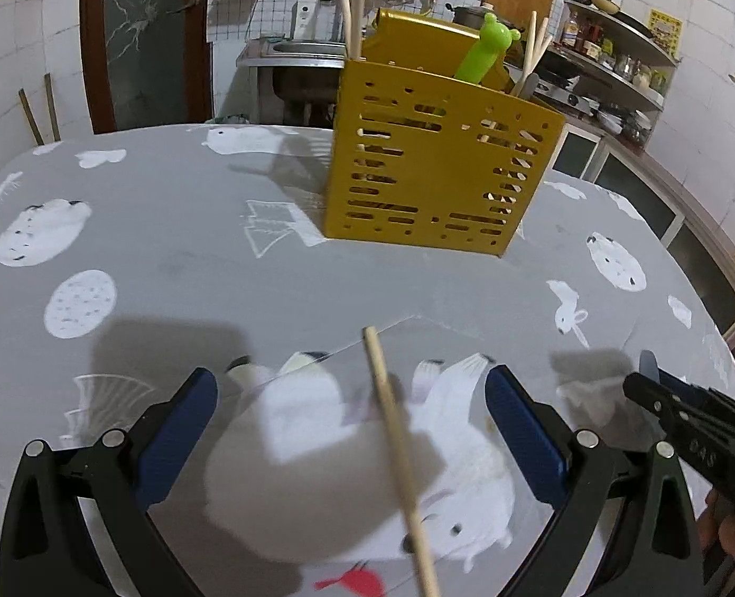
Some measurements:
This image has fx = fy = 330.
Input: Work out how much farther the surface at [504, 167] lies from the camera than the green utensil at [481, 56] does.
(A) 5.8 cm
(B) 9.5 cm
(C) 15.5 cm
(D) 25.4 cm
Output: A
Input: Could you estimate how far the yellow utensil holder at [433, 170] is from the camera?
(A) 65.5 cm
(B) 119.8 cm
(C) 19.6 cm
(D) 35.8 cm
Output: C
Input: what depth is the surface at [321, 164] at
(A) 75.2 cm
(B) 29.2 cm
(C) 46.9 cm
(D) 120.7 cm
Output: B
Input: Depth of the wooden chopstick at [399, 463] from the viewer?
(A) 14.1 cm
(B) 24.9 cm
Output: A
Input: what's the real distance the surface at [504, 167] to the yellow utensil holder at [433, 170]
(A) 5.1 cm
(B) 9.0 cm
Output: A
